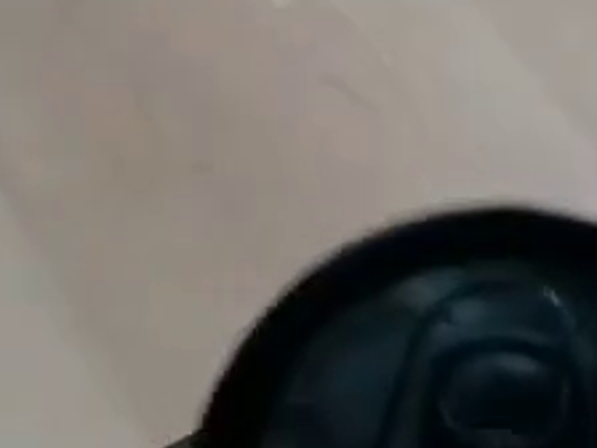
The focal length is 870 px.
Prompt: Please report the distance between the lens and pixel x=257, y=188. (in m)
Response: 0.246 m

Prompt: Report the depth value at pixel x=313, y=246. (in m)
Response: 0.238 m

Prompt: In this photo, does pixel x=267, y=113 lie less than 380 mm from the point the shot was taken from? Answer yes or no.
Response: yes

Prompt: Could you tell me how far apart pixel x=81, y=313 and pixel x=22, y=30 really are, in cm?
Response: 8.5 cm

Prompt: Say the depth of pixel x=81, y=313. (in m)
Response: 0.251 m

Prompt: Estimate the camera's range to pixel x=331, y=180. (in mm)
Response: 241 mm

